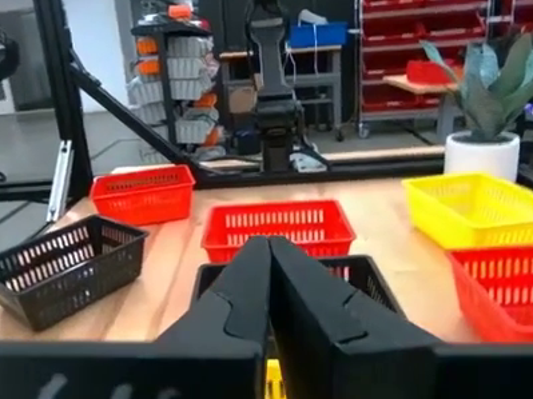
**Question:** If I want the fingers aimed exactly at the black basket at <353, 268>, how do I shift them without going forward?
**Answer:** Right by 10.3 cm, down by 15.1 cm

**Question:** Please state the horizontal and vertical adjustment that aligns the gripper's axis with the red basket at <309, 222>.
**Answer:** Right by 9.1 cm, down by 17.4 cm

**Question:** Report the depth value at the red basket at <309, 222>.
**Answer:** Approx. 51.5 cm

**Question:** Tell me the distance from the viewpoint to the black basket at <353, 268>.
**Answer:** Approx. 37.7 cm

